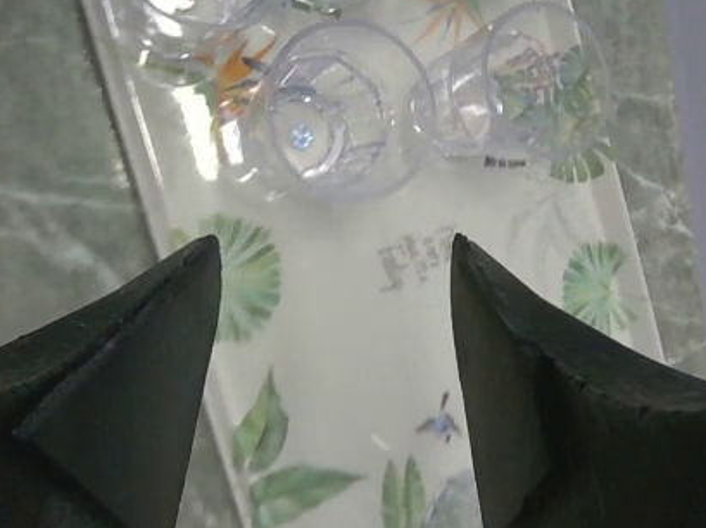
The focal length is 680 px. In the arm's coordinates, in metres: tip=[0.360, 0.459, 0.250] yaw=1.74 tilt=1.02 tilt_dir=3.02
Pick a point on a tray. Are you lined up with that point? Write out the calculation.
Tray: pixel (334, 402)
Where the gripper would land if it went straight down: (169, 239)
Gap right in the image ≈ 0.093 m
Gap up in the image ≈ -0.094 m
Image right, in the arm's axes = (cos(yaw), sin(yaw)) = (cos(1.74), sin(1.74)) = (-0.168, 0.986)
Image up, in the arm's axes = (-sin(yaw), cos(yaw)) = (-0.986, -0.168)
Move = gap right × image right + gap up × image up = 0.093 × (-0.168, 0.986) + (-0.094) × (-0.986, -0.168) = (0.077, 0.107) m
Goal = tip + move = (0.360, 0.459) + (0.077, 0.107) = (0.437, 0.566) m
Length of the move = √(0.077² + 0.107²) = 0.132 m
Lined up (within 0.02 m)? 0.132 ≥ 0.02, so no
